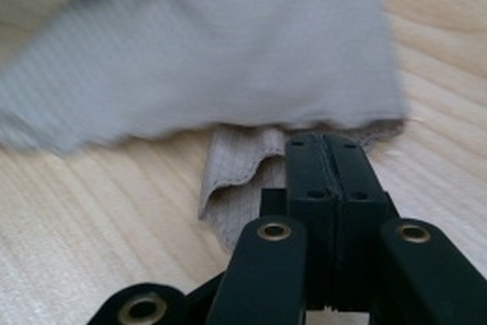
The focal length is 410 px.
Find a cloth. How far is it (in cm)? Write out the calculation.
Position in the image: (230, 30)
Endpoints: (4, 67), (394, 67)
Size in the image = 394 - 4 = 390 px
Actual size ~ 12.5 cm
Distance from the camera = focal length * actual size / size in the image = 410 * 12.5 / 390 = 13.1 cm
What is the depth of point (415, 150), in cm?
12.5
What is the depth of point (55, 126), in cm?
12.2
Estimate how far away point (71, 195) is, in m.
0.114
